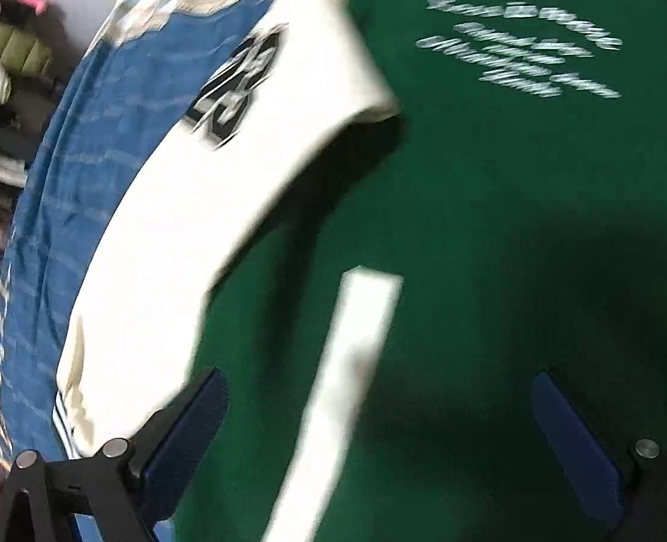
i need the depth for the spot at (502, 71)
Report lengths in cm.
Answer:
Depth: 15.9 cm.
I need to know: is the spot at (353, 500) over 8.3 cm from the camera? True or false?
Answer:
true
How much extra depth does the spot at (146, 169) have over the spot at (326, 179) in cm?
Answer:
By about 9.2 cm.
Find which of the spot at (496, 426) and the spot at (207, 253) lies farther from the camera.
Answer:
My answer is the spot at (207, 253).
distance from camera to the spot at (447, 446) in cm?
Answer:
I'd say 13.5 cm.
